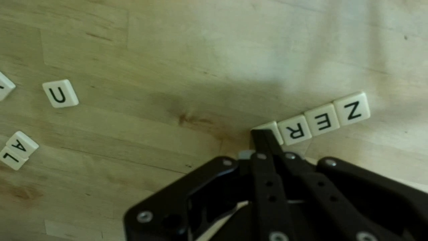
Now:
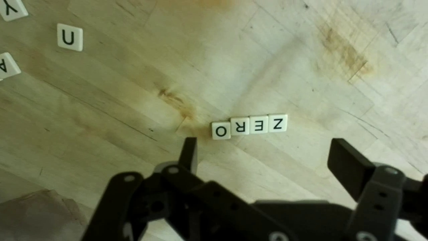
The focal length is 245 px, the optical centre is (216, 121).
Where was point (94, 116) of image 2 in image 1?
[123, 168]
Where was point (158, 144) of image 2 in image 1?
hidden
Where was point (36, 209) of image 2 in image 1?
out of view
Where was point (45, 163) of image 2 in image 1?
[101, 226]
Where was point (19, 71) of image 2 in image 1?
[36, 146]
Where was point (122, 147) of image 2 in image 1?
hidden
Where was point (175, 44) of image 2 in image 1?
[172, 53]
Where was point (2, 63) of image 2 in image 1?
[18, 143]
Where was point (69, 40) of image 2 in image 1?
[60, 97]
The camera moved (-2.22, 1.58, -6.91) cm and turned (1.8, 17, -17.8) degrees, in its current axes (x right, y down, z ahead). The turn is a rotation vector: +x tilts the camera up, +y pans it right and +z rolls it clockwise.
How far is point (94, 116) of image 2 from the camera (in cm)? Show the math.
Match in image 1: (123, 168)
Lens distortion: small
Corrected for the turn = (123, 168) rotated by (-1.8, -17, 17.8) degrees = (12, 136)
Disparity in x = 12 − 94 = -82 px
Pixels from centre = 12 − 216 = -204 px
Depth = (focal length × move right − pixels from centre × move ahead) / disparity = (245 × (-2.22) − (-204) × (-6.91)) / (-82) = (-543.9 − 1409.64) / (-82) = -1953.54 / (-82) = 23.8 cm
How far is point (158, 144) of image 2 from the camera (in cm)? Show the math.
Match in image 1: hidden, so can't triangulate
Depth ≈ 25.4 cm
